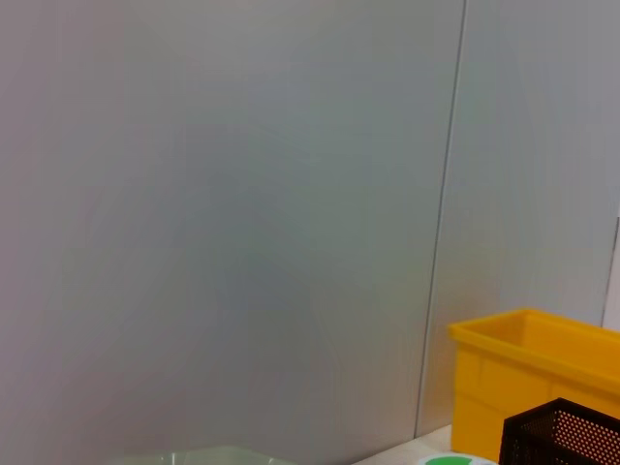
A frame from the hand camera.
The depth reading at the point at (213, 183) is 15 inches.
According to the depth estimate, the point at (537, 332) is 24 inches from the camera.
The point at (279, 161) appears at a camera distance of 16 inches.
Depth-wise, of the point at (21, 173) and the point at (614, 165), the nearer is the point at (21, 173).
